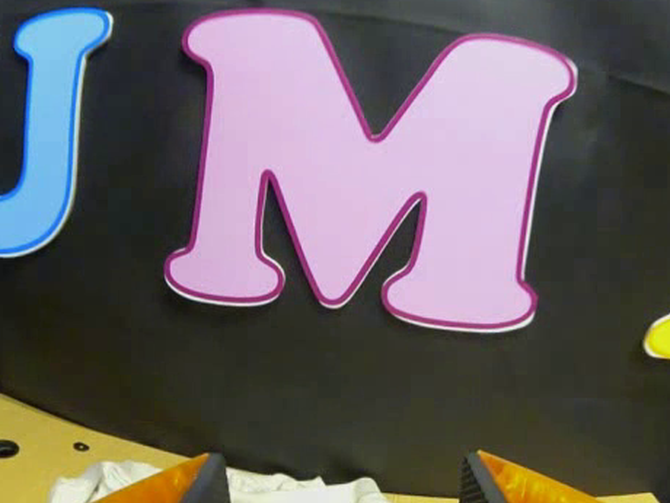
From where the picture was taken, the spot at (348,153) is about 399 mm away.
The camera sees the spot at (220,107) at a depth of 403 mm.
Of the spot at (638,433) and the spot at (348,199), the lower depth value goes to the spot at (348,199).
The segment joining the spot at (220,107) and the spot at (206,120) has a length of 19 mm.
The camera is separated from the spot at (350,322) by 445 mm.
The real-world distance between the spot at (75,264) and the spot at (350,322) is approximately 307 mm.
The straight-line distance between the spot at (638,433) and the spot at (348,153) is 538 mm.
